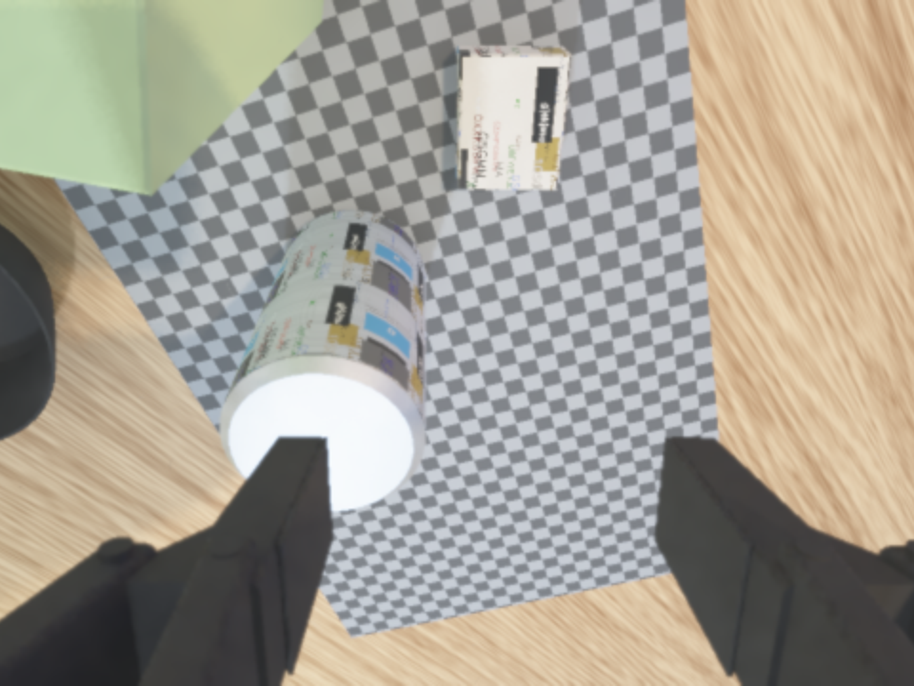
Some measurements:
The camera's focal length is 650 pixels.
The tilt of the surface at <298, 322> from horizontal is 90°.
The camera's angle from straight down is 33°.
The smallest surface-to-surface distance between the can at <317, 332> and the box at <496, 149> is 3 cm.
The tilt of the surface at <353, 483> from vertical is 90°.
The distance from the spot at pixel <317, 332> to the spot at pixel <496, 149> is 11 cm.
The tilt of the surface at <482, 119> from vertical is 90°.
